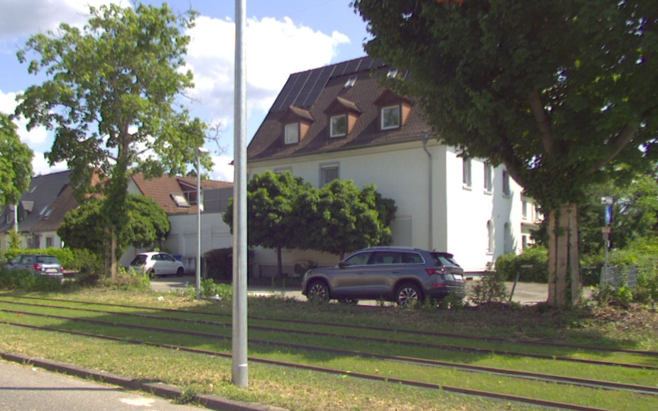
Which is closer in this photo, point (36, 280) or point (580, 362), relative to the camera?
point (580, 362)

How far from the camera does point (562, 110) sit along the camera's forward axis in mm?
13267

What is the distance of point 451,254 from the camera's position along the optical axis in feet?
89.6

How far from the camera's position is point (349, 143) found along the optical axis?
31.1 metres

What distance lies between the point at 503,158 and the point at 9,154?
29592 mm

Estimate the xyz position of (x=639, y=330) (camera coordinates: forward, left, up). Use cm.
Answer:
(1240, -598, -239)

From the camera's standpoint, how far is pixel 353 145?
1217 inches

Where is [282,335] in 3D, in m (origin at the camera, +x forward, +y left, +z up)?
(13.51, 1.09, -2.90)

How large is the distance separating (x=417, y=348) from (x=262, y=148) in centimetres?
2486

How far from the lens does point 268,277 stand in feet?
106

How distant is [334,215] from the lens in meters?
25.9

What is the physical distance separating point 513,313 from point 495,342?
2.76m

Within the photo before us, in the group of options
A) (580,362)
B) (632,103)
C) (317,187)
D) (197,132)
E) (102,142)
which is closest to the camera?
(580,362)

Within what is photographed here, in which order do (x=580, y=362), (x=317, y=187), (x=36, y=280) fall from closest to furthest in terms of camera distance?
(x=580, y=362), (x=36, y=280), (x=317, y=187)

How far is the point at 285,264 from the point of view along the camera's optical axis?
1249 inches

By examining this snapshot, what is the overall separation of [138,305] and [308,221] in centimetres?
849

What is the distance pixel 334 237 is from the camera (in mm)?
25605

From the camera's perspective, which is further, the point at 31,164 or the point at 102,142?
the point at 31,164

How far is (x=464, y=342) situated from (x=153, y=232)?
29824 millimetres

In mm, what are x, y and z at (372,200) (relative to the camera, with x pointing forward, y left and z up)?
(26390, -1806, 207)

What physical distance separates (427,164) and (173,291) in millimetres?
16082

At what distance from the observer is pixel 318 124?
34114 millimetres

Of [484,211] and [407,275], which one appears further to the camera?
[484,211]
